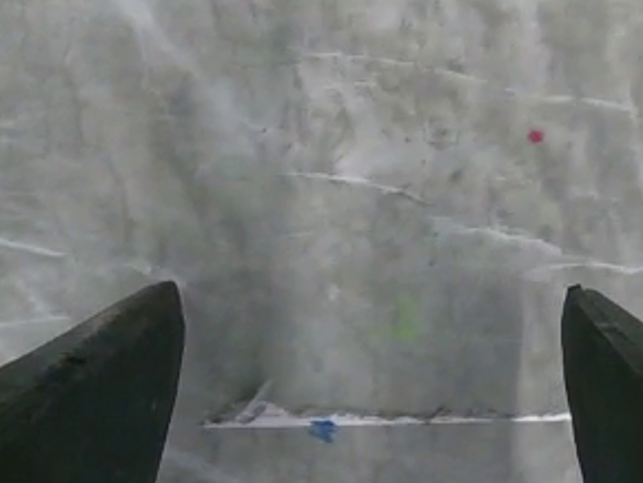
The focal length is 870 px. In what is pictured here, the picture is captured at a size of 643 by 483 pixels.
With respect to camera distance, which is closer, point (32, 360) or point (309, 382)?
point (32, 360)

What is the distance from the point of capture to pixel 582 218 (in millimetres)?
170

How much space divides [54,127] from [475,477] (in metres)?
0.111

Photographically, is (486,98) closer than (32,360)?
No

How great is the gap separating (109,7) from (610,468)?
0.372ft

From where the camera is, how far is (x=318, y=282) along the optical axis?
173 mm

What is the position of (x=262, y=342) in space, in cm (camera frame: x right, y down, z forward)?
(-1.1, 2.0, 17.6)

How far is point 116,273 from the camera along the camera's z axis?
171 millimetres

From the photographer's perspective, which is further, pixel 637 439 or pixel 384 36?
pixel 384 36

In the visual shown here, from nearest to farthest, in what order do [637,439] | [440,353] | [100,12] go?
1. [637,439]
2. [100,12]
3. [440,353]

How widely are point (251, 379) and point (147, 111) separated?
0.187ft

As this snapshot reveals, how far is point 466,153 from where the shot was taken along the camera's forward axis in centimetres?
16.6

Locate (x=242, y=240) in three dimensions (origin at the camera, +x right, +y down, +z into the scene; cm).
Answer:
(-1.5, 0.0, 17.0)

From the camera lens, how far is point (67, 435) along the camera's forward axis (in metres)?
0.102

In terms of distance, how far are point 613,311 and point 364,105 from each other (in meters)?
0.063

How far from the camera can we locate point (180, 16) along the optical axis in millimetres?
158

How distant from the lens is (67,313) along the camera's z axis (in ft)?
0.569

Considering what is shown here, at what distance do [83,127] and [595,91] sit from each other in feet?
0.317

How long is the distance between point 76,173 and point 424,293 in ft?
0.231

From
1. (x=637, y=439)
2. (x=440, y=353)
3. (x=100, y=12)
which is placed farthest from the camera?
(x=440, y=353)

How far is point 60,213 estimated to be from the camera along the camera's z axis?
168mm

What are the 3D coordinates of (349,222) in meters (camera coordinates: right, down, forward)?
(0.006, -0.004, 0.169)

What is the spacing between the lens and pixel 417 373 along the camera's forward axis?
0.179 m
